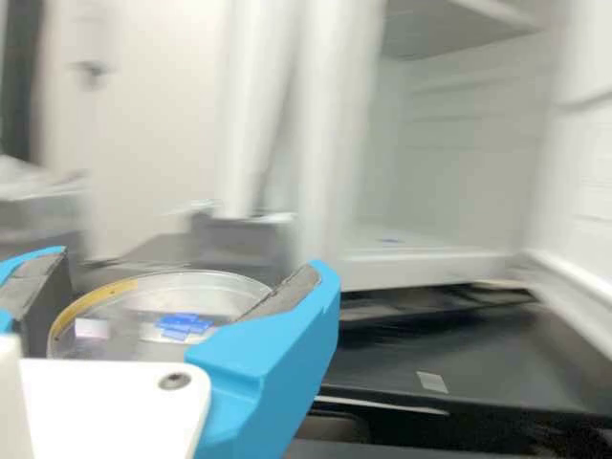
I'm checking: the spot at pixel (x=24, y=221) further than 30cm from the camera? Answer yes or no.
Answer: Yes.
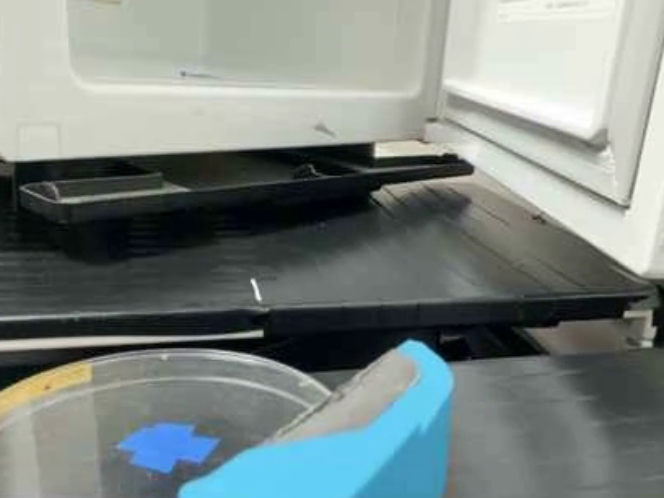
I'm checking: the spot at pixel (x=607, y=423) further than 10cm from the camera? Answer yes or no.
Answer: Yes.
